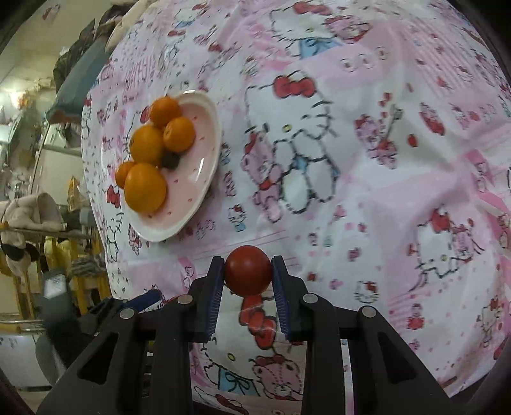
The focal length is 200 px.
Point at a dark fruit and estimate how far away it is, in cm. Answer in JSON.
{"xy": [247, 275], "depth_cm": 11.1}
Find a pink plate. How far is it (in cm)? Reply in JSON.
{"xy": [188, 182], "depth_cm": 22.7}
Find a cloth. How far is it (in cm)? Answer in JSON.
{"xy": [364, 163], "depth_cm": 13.6}
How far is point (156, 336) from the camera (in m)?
0.054
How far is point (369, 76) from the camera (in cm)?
12.1
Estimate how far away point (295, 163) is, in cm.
15.2
